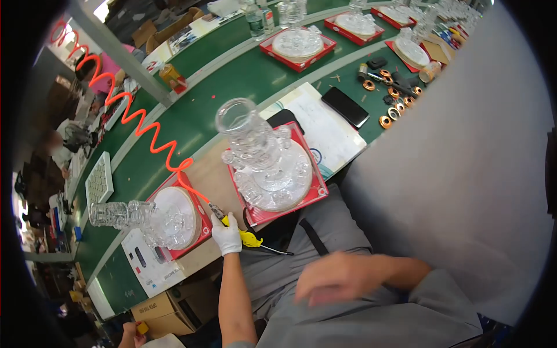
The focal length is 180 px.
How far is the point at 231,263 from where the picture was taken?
421mm

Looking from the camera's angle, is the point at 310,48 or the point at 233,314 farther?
the point at 310,48

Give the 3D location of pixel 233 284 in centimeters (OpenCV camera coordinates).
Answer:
(-12.7, 27.8, 36.8)

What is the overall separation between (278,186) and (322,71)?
464 millimetres

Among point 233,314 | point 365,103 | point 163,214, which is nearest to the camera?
point 233,314

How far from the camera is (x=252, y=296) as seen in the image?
41.5cm

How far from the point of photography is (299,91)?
575 mm

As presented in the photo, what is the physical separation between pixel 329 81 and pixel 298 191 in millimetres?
416

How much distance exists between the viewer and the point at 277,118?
0.579 metres

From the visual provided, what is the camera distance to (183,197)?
0.502 m

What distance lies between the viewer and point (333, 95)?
1.859 ft

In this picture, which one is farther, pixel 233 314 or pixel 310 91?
pixel 310 91

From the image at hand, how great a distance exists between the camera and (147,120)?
2.074 feet

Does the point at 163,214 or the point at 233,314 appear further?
the point at 163,214

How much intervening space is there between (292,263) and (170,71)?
799mm

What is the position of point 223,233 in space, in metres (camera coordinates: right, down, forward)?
(-0.169, 0.169, 0.452)

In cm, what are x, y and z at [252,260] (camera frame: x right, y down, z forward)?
(-11.2, 29.9, 55.1)

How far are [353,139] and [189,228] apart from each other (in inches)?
22.85

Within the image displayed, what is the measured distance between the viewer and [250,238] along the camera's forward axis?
481 mm

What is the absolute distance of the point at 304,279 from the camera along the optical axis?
8.17 inches

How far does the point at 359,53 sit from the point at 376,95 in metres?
0.245

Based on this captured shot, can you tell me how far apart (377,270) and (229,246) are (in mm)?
388

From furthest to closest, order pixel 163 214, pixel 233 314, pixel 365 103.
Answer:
pixel 365 103
pixel 163 214
pixel 233 314
